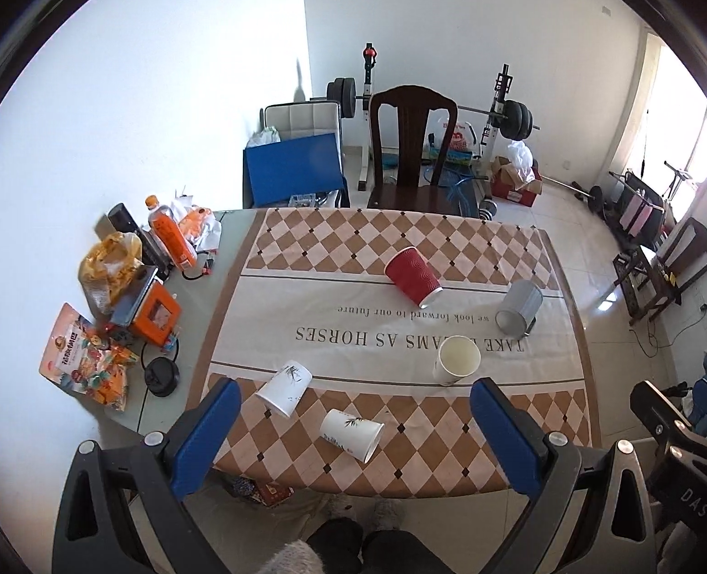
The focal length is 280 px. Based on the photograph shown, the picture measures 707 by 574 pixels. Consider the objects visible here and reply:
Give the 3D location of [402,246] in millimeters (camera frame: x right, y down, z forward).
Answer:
(125, -104, 701)

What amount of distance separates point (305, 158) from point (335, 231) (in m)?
0.711

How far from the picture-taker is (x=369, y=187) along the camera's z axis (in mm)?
2102

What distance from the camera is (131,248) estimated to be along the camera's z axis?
0.470 meters

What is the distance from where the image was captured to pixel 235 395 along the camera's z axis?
4.15 inches

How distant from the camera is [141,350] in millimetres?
535

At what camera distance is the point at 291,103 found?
1213mm

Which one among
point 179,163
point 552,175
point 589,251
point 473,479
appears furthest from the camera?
point 552,175

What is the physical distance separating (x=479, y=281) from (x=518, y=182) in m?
1.778

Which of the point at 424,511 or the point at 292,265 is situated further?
the point at 424,511

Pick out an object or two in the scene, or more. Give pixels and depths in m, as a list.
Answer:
- red ribbed cup (413,277): 0.559 m
- dark wooden chair (411,153): 1.287 m
- checked tablecloth (397,235): 0.722 m
- white cup (457,360): 0.444 m
- black lid (161,376): 0.477 m
- grey mug (519,308): 0.494 m

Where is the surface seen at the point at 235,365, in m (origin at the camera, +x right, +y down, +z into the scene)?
(-0.242, 0.160, 0.521)

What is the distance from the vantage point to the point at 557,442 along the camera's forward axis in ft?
0.200

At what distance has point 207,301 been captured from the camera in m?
0.617

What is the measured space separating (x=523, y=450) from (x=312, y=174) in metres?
1.370

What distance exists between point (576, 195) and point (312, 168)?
2.815 metres

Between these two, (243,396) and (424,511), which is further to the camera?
(424,511)

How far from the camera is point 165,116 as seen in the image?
57.3 centimetres
